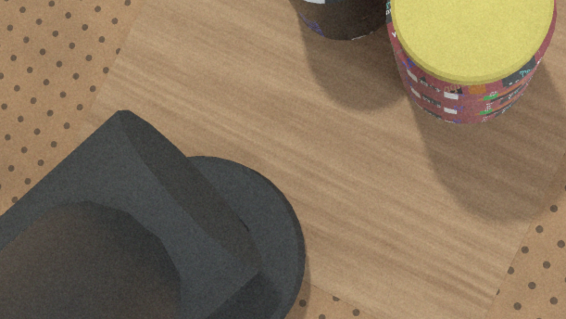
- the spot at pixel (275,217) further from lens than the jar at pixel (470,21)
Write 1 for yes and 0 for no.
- 1
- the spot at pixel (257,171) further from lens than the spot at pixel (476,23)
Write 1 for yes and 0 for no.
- 1
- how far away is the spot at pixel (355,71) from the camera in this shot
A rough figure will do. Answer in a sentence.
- In camera coordinates, the spot at pixel (355,71) has a depth of 570 millimetres.
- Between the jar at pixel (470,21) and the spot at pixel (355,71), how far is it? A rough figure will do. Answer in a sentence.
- From the spot at pixel (355,71) to the jar at pixel (470,21) it is 158 millimetres.
